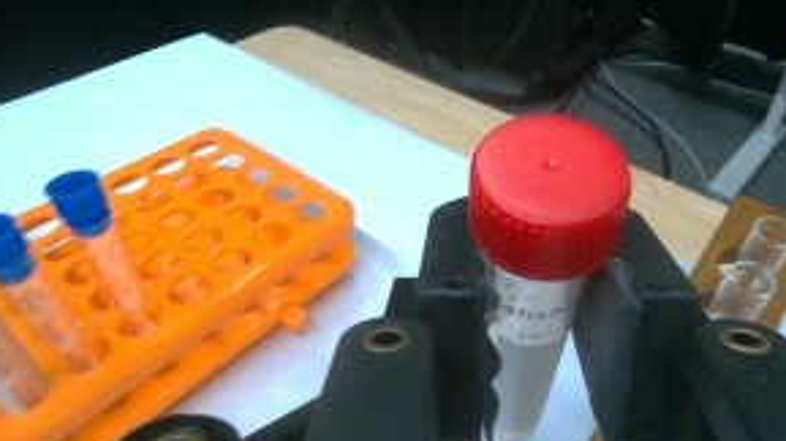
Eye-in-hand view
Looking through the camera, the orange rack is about twenty-nine centimetres away.
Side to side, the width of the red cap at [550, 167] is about two centimetres.
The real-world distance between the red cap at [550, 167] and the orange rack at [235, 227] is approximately twenty-four centimetres.
